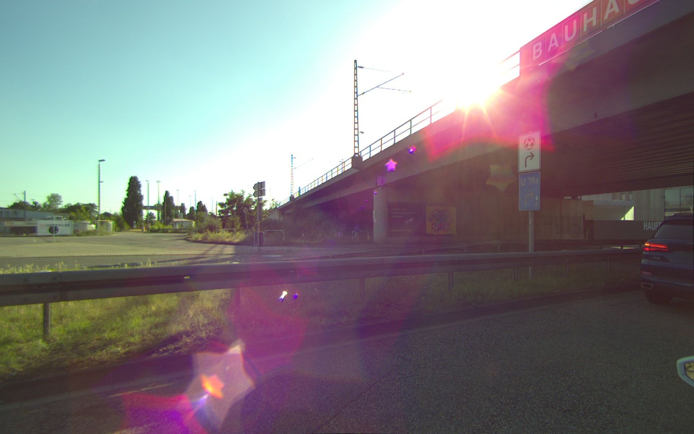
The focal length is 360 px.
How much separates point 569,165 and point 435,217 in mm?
12492

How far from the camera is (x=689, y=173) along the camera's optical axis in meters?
26.3

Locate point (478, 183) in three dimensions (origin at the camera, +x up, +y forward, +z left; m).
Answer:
(3.20, 32.80, -11.88)

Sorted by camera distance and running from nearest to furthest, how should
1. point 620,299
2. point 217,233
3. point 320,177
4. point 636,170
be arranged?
point 620,299
point 636,170
point 217,233
point 320,177

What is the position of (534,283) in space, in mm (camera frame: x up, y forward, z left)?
(-1298, 7583, -3938)

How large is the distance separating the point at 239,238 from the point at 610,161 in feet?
82.7

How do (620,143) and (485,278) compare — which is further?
(620,143)

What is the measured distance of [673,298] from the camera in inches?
286

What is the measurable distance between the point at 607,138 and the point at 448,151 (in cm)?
796

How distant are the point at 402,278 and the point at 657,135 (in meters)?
14.6

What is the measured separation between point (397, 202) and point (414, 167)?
6.35m

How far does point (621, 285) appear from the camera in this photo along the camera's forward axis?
27.5 ft

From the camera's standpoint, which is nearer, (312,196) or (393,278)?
(393,278)

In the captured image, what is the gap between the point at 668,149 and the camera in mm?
17564

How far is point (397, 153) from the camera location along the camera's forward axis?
83.8ft

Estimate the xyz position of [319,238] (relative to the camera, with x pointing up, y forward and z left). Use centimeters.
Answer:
(-145, 2897, 245)

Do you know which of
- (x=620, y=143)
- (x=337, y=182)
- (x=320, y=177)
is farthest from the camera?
(x=320, y=177)

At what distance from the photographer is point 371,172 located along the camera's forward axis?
34.3 meters

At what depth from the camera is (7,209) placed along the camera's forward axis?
7033 centimetres

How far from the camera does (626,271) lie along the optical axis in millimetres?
9990

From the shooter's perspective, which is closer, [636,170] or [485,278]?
[485,278]

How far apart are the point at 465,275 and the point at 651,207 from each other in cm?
8052

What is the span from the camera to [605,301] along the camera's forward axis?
22.7 feet
